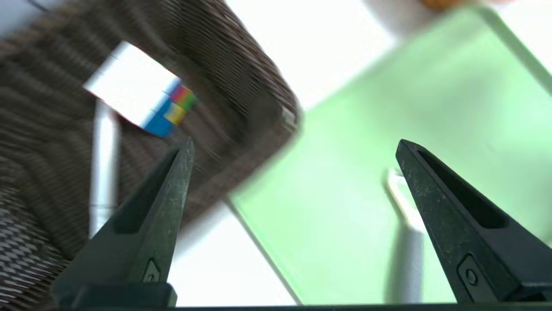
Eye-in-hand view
Q: Pick the farther one: the surface at 395,268 or the surface at 15,83.
A: The surface at 395,268.
Q: What distance separates the surface at 328,222 from the camera?
A: 0.298 m.
Q: What is the distance between the camera and the surface at 513,147?
A: 0.315 m.
Q: From where this photo was taken, how far away is the surface at 453,138?
A: 0.316 m.
Q: If you stretched a string from the surface at 318,174 straight to the surface at 515,177, how long would it be?
A: 0.222 m.
Q: Length of the straight line joining the surface at 395,268 and the surface at 513,147?
A: 0.197 m.
Q: Give the depth of the surface at 515,177 relative to the camera.
A: 0.309 m.
Q: Work out how far the surface at 318,174 is from the camera's viewpoint.
A: 0.306 m.
